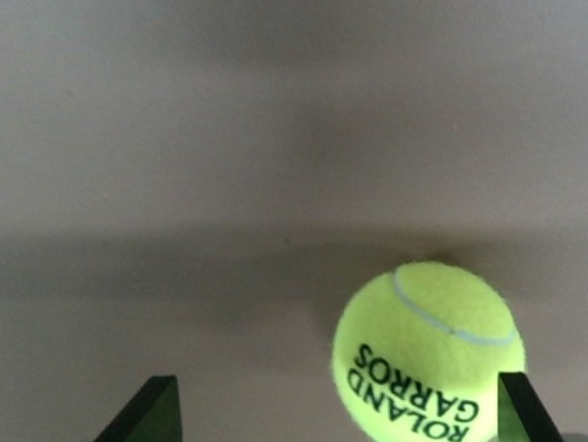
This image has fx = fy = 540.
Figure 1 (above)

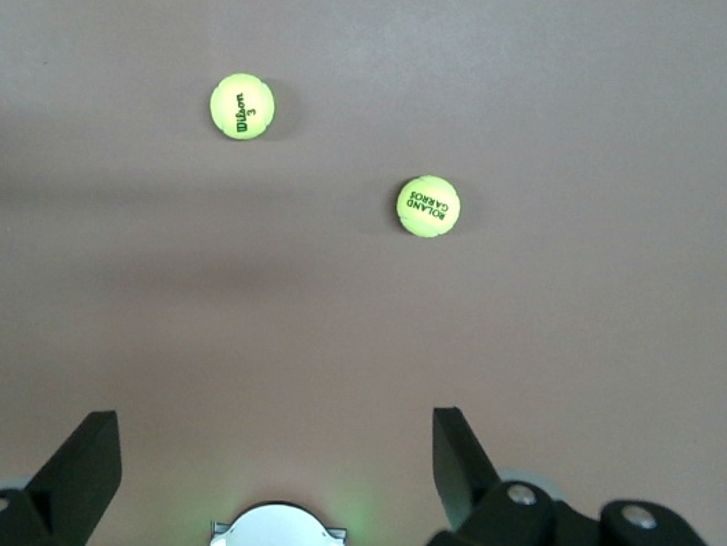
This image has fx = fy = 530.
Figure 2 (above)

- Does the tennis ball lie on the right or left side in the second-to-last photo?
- right
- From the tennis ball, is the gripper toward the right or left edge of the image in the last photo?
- right
